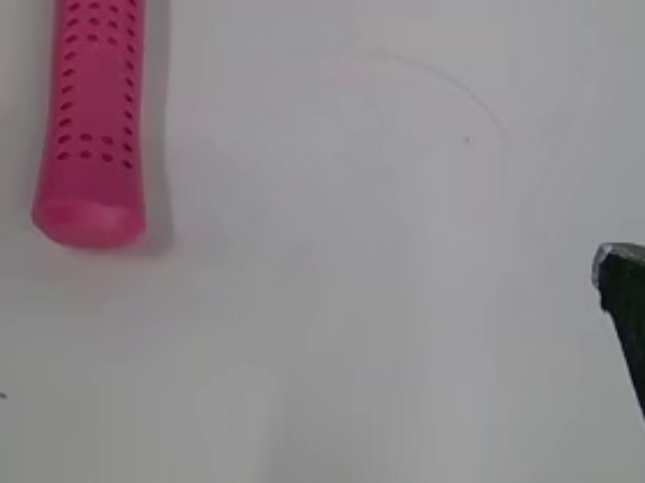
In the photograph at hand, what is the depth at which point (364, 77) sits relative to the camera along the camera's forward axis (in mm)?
231

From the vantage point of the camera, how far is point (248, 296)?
0.634 ft

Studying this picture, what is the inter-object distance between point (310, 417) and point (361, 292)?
0.103 ft

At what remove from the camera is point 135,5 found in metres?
0.208

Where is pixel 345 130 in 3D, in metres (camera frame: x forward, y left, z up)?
(0.221, -0.005, 0.027)

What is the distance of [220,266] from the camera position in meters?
0.194

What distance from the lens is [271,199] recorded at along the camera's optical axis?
0.677 feet

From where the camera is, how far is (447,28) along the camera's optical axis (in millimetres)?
248

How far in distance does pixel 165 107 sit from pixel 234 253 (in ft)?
0.130

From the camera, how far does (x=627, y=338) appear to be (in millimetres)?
103

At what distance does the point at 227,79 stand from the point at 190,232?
4.4cm

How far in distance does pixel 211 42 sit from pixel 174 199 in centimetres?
4.7

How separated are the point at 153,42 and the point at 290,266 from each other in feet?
0.214

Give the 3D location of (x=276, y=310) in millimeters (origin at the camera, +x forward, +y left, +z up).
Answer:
(194, 10, -15)

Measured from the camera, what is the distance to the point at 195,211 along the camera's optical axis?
199mm

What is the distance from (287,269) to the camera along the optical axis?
19.9 cm

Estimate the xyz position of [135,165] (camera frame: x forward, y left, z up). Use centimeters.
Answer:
(18.9, 4.0, 1.6)

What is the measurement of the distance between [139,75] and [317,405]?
3.24 inches
